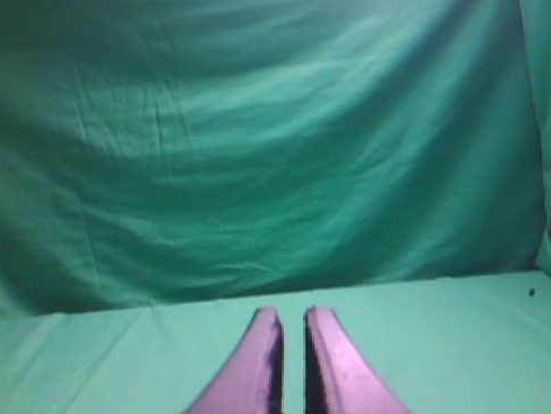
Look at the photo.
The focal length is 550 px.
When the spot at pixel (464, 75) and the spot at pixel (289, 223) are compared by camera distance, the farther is the spot at pixel (289, 223).
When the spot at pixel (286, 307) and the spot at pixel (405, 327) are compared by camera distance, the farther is the spot at pixel (286, 307).
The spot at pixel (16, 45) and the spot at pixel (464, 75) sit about five hundred nine millimetres from each other.
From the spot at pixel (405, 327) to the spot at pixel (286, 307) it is one hundred fifty-three millimetres.
